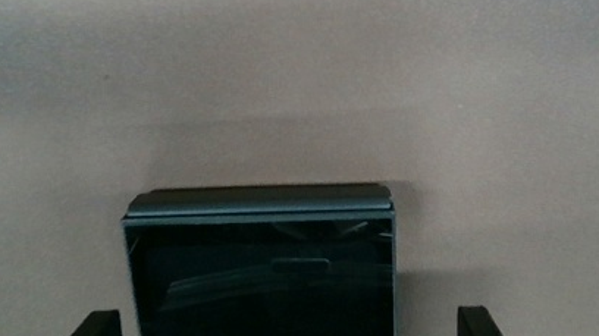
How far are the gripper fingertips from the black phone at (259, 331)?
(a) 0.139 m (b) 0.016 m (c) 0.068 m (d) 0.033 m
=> b
